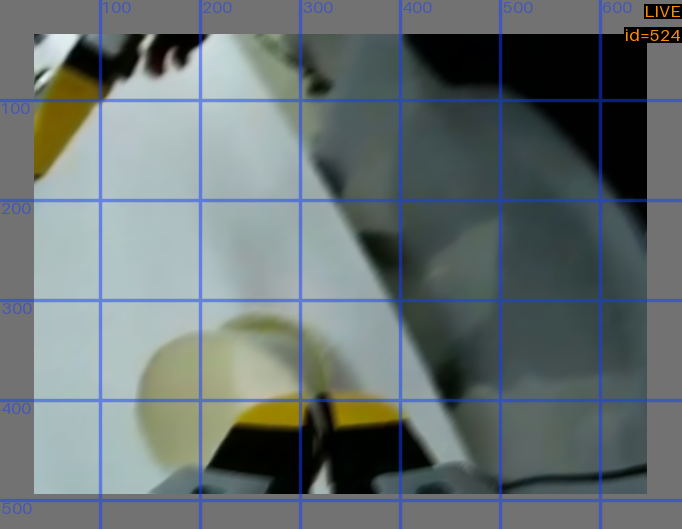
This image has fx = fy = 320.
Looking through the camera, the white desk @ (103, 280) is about 11.3 inches away.
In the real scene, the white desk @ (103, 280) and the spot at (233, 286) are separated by 6.8 inches, point to point.
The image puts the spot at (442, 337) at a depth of 10.6 inches.
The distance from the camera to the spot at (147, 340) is 10.5 inches.
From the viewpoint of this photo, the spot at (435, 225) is 9.8 inches away.
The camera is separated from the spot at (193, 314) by 10.7 inches.
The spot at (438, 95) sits 7.7 inches from the camera.
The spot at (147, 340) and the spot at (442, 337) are 11.2 inches apart.
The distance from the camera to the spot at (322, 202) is 11.9 inches.
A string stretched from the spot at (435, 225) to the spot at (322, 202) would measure 4.4 inches.
